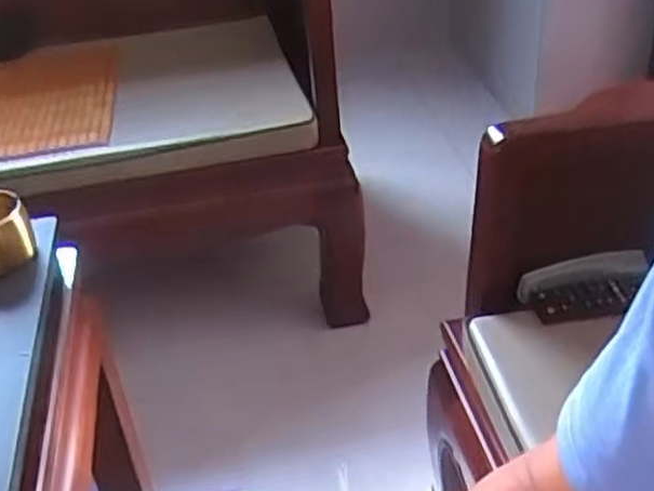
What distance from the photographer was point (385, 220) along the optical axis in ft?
6.331

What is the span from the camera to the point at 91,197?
4.225 feet

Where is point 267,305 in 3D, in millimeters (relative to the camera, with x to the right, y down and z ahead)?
(-107, 109, 1445)

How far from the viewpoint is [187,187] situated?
130.2 cm

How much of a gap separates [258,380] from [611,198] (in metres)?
0.807

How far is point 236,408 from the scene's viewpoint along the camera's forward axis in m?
1.407

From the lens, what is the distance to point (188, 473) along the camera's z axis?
136.0 centimetres

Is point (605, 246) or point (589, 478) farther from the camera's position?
point (605, 246)

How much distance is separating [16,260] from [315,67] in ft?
2.181

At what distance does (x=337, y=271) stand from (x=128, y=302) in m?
0.371

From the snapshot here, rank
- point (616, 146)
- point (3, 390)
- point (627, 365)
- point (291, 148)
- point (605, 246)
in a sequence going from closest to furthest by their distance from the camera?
point (627, 365) → point (3, 390) → point (616, 146) → point (605, 246) → point (291, 148)

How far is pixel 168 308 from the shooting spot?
1386 mm

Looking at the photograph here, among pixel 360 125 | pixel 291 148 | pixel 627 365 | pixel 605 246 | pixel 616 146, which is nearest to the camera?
pixel 627 365

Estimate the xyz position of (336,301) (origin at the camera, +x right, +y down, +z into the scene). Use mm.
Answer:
(18, 104, 1487)

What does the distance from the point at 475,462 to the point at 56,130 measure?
0.822 m

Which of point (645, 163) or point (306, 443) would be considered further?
point (306, 443)

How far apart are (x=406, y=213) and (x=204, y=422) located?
2.714ft

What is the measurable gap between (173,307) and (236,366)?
0.157 m

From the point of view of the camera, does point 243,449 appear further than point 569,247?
Yes

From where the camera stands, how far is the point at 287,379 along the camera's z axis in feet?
4.869

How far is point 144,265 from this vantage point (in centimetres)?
134.2

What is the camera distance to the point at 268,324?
4.799 feet

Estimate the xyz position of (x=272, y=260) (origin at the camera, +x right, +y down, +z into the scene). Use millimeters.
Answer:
(-94, 26, 1397)
